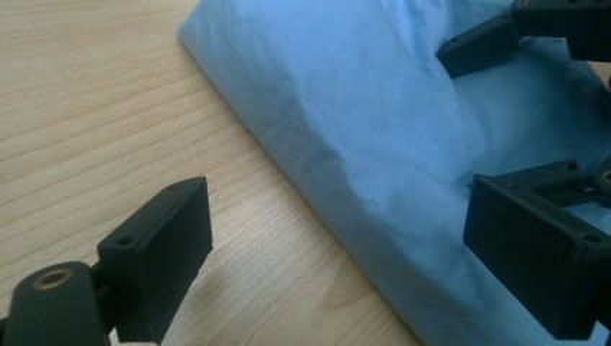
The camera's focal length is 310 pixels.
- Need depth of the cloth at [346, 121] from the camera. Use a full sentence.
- The z-distance from the camera to the cloth at [346, 121] is 11.6 cm.
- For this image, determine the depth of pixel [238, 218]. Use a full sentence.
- Pixel [238, 218] has a depth from the camera of 13.2 cm.
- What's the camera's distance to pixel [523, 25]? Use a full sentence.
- Pixel [523, 25] sits 16.3 cm from the camera.
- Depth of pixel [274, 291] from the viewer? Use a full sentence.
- Along the camera's viewing axis, pixel [274, 291] is 12.0 cm out.
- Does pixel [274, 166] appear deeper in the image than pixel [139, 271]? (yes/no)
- yes
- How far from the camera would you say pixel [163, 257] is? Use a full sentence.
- By my estimate, pixel [163, 257] is 6.9 cm from the camera.
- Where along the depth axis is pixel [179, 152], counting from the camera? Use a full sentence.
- Looking through the camera, pixel [179, 152] is about 14.2 cm away.
